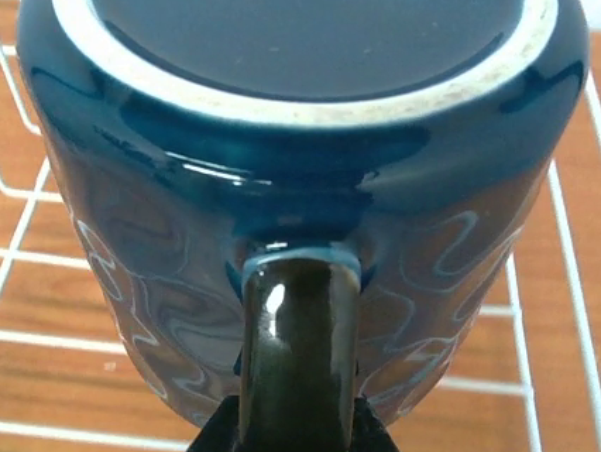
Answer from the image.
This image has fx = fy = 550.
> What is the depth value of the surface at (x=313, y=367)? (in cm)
6.5 cm.
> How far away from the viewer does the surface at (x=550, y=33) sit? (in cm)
7.7 cm.
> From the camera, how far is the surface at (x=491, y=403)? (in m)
0.209 m.
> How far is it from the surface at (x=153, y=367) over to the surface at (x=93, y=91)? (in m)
0.067 m.
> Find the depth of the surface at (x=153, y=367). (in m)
0.115 m.
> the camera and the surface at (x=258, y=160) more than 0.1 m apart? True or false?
False.
